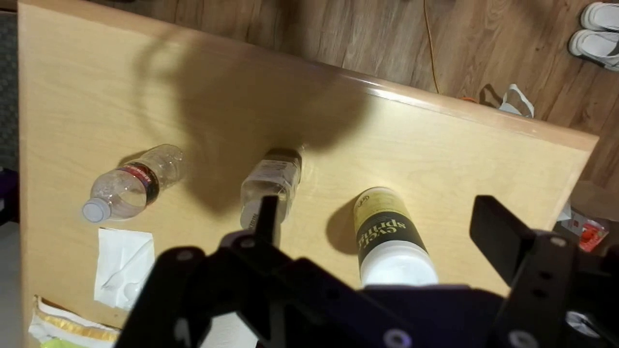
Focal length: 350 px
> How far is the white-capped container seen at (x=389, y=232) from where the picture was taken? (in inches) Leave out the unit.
17.2
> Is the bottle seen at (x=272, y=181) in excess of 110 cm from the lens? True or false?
False.
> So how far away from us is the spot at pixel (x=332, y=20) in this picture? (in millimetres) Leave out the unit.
1234
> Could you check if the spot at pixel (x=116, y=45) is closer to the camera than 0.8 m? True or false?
True.
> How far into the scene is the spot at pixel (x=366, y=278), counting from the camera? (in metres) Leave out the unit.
0.399
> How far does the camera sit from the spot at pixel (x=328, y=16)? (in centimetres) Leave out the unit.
123.2
